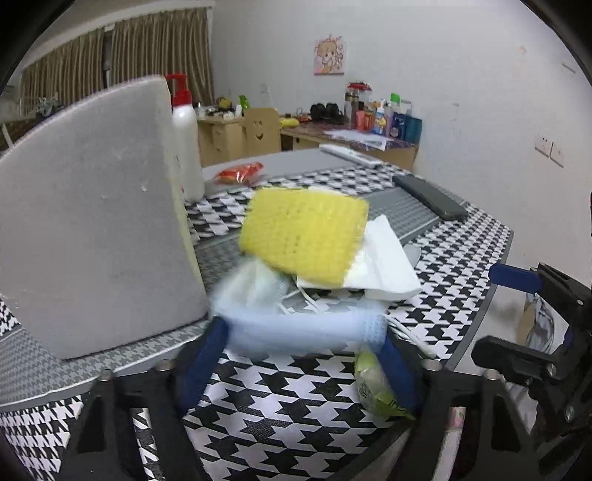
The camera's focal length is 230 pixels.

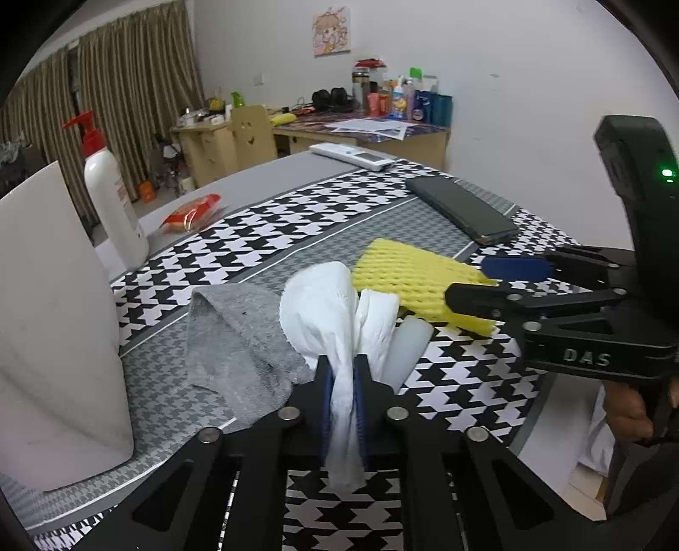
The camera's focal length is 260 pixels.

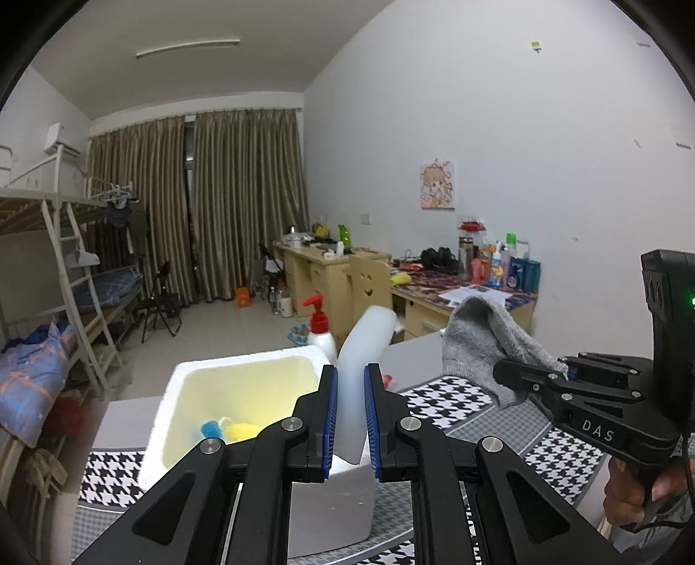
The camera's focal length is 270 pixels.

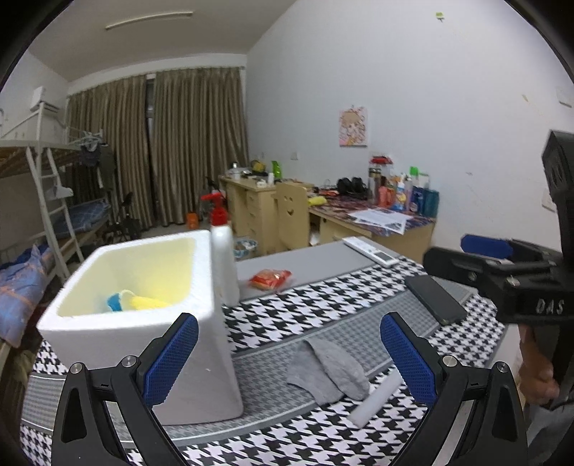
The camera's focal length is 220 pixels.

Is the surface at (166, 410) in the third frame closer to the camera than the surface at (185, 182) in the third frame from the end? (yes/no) Yes.
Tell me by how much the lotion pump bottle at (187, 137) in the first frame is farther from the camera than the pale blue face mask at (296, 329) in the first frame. 5.8in.
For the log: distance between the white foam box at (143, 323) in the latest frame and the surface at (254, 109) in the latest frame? 144.4in.
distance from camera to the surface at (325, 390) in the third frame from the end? 3.7in.
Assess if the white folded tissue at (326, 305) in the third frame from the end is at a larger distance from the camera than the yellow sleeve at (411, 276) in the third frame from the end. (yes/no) No.
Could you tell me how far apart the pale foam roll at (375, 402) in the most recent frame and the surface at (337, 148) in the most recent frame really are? 69.8in.
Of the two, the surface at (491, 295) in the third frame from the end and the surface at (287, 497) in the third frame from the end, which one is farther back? The surface at (491, 295) in the third frame from the end.
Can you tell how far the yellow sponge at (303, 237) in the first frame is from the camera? 6.9in.
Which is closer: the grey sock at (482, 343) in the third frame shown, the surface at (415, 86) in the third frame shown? The grey sock at (482, 343) in the third frame shown.
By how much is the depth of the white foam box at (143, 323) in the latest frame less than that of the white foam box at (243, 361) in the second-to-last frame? 6.3in.
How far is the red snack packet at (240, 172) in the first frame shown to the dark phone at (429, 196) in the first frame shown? 13.0in.
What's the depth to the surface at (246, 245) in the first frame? 7.7in.
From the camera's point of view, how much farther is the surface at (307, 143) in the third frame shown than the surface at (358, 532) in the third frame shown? 123.8in.
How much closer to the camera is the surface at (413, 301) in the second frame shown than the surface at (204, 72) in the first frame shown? 89.2in.
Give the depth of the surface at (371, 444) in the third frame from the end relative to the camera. 2.7in.
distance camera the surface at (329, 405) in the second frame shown 3.5in.
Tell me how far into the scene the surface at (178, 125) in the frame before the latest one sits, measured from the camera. 99.8in.
